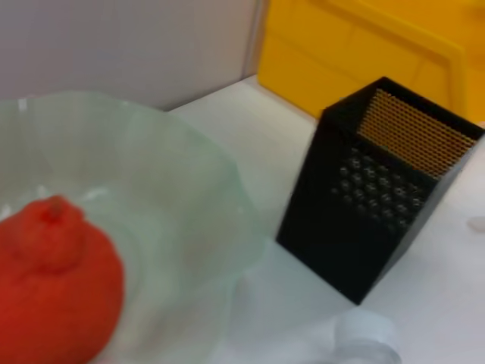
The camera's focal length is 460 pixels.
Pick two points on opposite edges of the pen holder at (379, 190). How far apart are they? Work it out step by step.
True span ≈ 12.8 cm
Edges: (307, 265), (422, 97)
Span in pixels = √((422 − 307)² + (265 − 97)²) = 204 px
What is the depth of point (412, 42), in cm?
34.4
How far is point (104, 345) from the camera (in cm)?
23.1
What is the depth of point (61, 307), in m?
0.20
